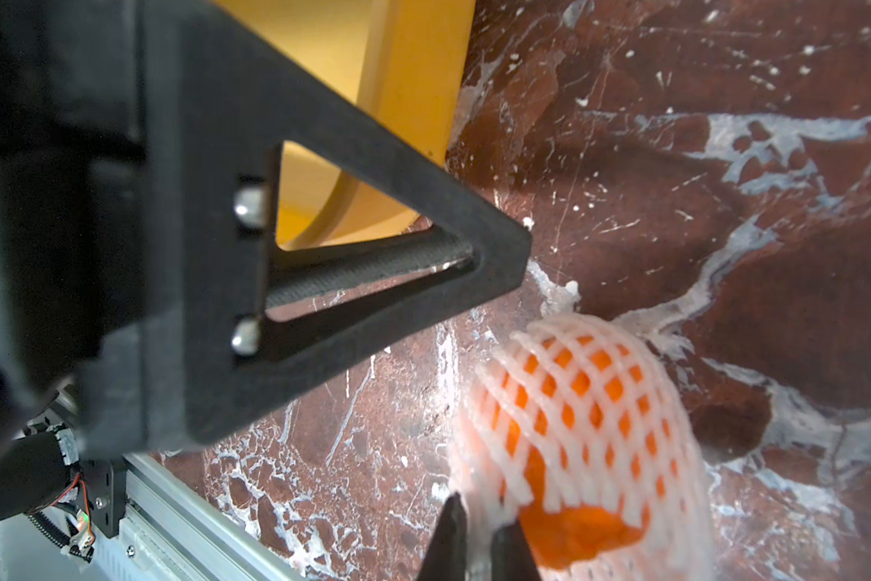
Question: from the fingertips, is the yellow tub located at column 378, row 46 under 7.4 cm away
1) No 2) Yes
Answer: 1)

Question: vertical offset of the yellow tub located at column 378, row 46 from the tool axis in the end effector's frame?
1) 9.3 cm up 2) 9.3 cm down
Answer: 1)

